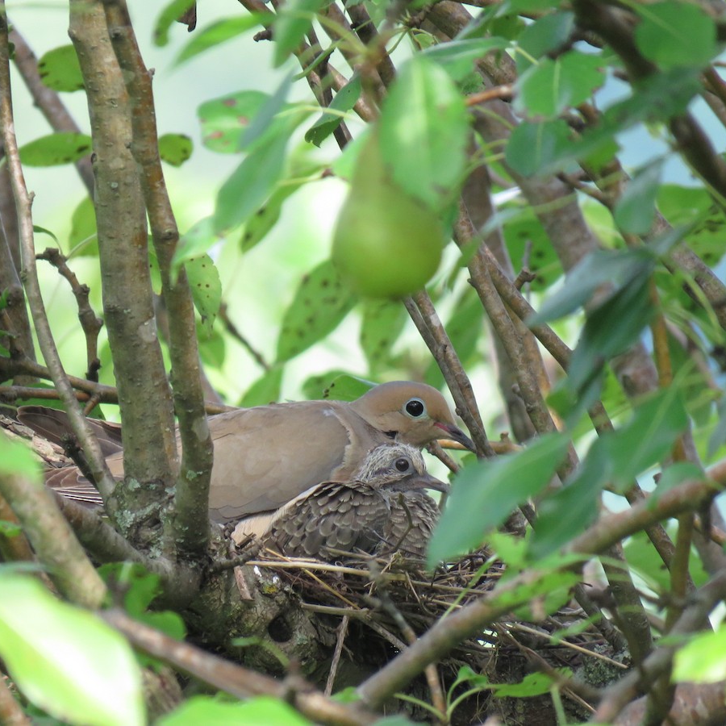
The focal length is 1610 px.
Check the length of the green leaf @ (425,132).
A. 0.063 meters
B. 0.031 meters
A
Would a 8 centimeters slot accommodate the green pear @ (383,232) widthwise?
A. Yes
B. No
A
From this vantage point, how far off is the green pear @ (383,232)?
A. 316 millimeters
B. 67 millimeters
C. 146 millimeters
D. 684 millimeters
D
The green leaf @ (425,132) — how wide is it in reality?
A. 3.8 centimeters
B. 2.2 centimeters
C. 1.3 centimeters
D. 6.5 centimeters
A
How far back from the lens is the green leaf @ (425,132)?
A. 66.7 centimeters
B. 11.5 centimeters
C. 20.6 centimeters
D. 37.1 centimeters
A
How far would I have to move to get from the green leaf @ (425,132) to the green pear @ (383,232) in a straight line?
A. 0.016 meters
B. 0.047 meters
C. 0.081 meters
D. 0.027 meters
B
